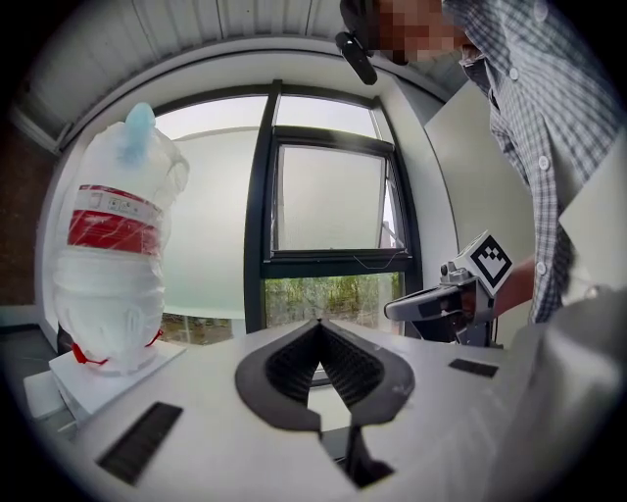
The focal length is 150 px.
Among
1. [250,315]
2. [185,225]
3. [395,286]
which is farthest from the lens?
[395,286]

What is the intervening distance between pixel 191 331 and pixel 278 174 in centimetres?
110.1

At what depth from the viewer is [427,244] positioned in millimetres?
733

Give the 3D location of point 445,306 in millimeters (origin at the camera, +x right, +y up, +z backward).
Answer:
(170, -75, -151)

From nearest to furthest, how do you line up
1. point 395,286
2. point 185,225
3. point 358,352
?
1. point 358,352
2. point 185,225
3. point 395,286

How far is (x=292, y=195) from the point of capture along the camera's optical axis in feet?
2.927

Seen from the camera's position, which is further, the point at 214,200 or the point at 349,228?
the point at 349,228

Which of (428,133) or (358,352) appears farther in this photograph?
(428,133)

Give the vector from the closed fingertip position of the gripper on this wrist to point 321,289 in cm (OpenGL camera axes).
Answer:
(2.7, -17.0, -69.3)

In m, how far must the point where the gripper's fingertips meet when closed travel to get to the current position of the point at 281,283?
0.697

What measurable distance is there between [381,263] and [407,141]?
0.859 m

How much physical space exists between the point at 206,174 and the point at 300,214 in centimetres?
64.4

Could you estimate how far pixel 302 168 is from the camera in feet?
2.941

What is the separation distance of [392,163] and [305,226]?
0.758 meters

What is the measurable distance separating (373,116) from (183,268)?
183.1 centimetres

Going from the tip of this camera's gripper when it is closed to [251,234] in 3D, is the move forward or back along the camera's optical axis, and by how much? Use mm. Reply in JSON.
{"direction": "forward", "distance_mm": 522}

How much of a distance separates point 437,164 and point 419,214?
308mm

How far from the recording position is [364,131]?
0.962m

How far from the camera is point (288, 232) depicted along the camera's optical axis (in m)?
0.891

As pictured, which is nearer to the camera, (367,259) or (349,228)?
(367,259)

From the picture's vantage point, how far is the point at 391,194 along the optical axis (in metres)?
0.950

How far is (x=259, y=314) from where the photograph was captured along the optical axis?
599 mm

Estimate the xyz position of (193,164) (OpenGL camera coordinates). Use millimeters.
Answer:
(-786, 551, -716)

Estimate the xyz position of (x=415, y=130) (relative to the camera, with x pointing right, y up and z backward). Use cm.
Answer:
(64.3, 76.1, -68.7)

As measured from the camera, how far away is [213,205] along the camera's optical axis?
0.717m

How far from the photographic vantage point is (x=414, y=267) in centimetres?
78.8

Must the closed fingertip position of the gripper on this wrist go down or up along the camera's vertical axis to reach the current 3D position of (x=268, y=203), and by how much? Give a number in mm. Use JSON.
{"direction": "up", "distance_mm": 282}
